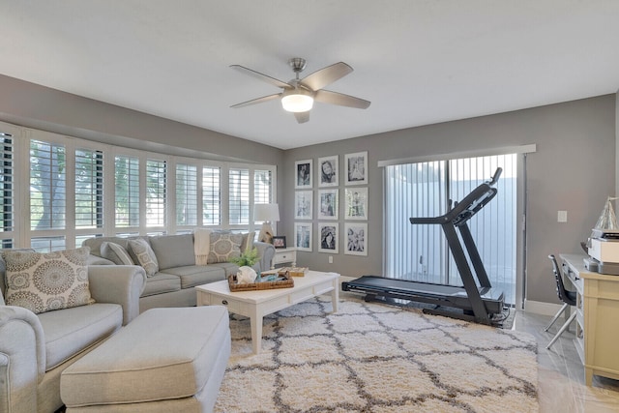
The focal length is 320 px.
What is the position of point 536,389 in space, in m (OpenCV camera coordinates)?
(1.46, 1.18, 2.05)

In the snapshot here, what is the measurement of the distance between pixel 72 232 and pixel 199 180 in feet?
5.78

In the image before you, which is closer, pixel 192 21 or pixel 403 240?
pixel 192 21

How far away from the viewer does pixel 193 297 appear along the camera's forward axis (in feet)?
11.7

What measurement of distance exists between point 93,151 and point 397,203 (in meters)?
3.96

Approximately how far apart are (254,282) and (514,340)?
235cm

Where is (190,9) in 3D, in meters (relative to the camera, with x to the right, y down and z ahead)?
(-0.70, -1.16, 1.87)

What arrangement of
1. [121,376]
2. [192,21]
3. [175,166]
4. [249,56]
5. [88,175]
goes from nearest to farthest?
[121,376] → [192,21] → [249,56] → [88,175] → [175,166]

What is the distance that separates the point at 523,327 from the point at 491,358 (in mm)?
983

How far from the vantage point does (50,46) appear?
7.58ft

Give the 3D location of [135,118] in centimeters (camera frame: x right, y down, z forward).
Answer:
(-203, -103, 374)

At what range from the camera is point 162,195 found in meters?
4.41

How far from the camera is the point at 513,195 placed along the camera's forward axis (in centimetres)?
377

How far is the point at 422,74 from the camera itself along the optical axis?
9.05ft

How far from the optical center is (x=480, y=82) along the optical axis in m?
2.92

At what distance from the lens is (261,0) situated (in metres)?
1.79

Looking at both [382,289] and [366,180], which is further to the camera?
[366,180]

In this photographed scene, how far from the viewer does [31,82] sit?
2932 mm

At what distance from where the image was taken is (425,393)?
2.01m

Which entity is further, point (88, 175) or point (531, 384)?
point (88, 175)

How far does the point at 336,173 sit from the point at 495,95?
8.29 ft

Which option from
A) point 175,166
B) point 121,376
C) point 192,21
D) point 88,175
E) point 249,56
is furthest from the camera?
point 175,166

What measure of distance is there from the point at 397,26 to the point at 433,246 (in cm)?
308
